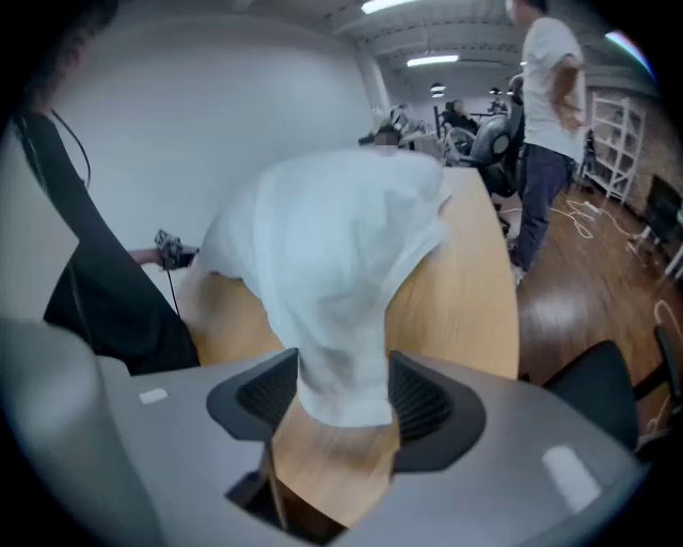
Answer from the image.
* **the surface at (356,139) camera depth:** 238.0 centimeters.
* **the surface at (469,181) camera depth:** 35.5 centimeters.
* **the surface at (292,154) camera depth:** 147.3 centimeters.
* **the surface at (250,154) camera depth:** 111.4 centimeters.
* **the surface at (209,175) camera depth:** 89.6 centimeters.
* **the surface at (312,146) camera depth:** 165.2 centimeters.
